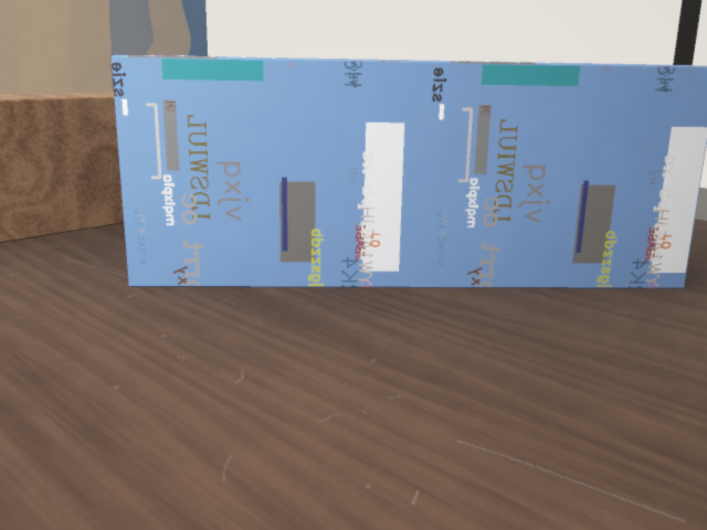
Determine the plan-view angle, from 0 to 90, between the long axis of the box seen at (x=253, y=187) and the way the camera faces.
87 deg.
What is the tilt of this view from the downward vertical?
74 deg.
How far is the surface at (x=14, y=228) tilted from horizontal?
90 deg.
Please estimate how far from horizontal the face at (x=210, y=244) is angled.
90 deg.
